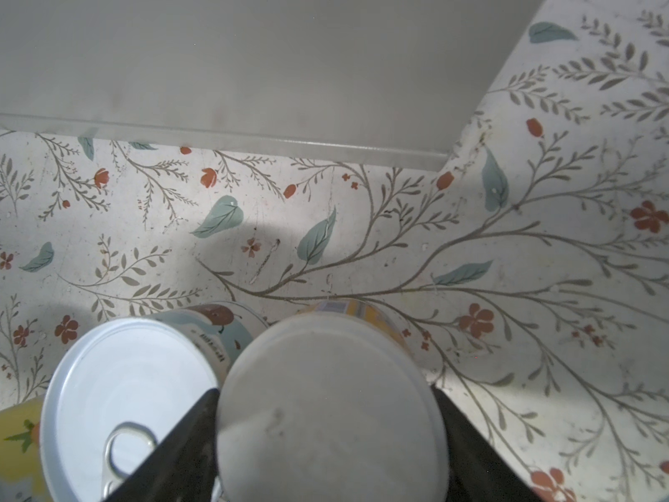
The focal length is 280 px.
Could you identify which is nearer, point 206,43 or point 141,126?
point 206,43

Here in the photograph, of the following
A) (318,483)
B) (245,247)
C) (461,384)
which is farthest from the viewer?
(245,247)

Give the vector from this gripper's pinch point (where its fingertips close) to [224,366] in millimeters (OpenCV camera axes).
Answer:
(-36, -10, 6)

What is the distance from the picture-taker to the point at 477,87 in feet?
0.28

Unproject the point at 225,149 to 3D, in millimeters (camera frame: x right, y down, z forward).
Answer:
(-66, -57, 166)

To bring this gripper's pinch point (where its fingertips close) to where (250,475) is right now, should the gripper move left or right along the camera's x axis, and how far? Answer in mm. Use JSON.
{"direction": "left", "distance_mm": 18}

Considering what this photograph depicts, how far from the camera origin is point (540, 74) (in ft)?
0.48

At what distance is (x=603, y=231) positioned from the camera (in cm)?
13.8

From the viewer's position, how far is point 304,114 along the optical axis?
11.6 cm

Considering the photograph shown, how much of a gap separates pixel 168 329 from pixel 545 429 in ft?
0.56

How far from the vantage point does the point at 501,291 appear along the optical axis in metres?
0.14

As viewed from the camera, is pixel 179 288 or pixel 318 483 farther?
pixel 179 288

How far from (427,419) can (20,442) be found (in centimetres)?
17.2

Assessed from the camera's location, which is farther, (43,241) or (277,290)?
(43,241)

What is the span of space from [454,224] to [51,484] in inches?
7.75

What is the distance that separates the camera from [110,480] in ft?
0.33

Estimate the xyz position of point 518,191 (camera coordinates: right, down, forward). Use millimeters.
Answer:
(93, -28, 145)

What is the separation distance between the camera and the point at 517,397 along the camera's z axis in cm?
13.8

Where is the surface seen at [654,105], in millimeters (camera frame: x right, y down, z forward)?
(154, -66, 139)

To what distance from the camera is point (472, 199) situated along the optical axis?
14.7cm

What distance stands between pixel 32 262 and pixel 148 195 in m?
0.10

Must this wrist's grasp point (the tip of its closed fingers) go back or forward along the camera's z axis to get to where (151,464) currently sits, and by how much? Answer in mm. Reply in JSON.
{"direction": "back", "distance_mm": 31}

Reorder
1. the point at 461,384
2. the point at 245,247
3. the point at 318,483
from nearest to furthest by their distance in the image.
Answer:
1. the point at 318,483
2. the point at 461,384
3. the point at 245,247

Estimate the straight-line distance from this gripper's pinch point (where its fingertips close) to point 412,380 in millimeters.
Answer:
37

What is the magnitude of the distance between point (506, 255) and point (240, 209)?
0.15 meters

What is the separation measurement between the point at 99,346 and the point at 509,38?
155 millimetres

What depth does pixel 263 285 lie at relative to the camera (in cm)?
16.0
